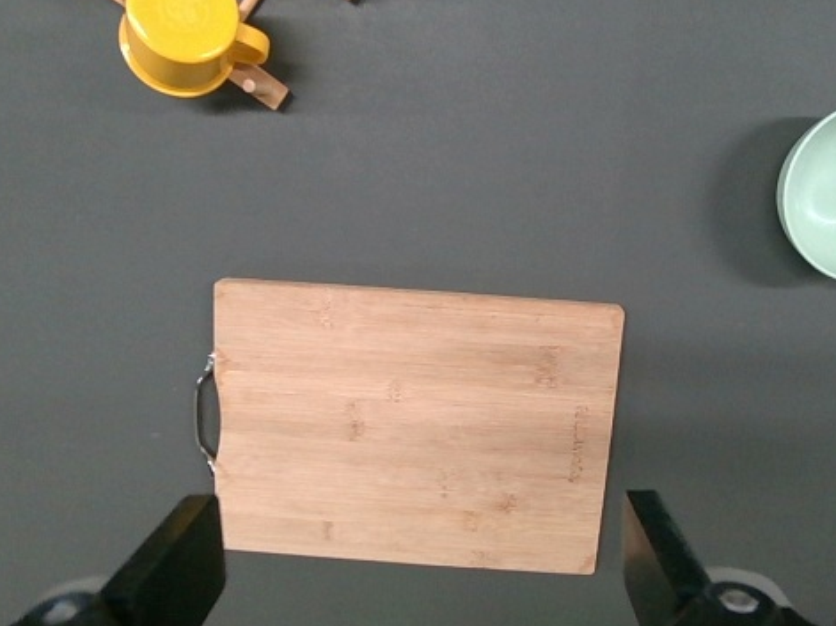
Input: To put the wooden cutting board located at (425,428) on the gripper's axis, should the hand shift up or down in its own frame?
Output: In the gripper's own frame, pointing straight at the wooden cutting board located at (425,428) requires the gripper to move down.
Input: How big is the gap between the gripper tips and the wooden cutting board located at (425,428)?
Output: Measured at the fingertips, my distance to the wooden cutting board located at (425,428) is 41.8 centimeters.
